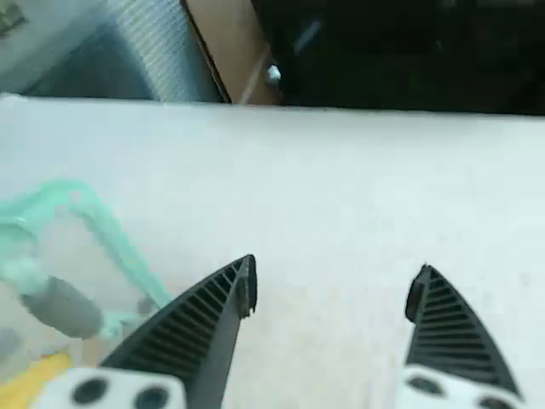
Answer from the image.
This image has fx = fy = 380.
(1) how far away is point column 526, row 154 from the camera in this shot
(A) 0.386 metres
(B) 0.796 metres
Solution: A
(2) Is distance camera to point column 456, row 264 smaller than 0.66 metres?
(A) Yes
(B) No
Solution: A
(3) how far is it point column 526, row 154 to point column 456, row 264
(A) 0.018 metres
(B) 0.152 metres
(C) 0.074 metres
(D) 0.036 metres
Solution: B
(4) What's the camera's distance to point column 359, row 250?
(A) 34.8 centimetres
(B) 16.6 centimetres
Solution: A
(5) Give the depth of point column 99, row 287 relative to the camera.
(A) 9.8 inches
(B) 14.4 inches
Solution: B
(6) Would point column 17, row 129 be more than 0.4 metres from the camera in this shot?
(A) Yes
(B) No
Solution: A
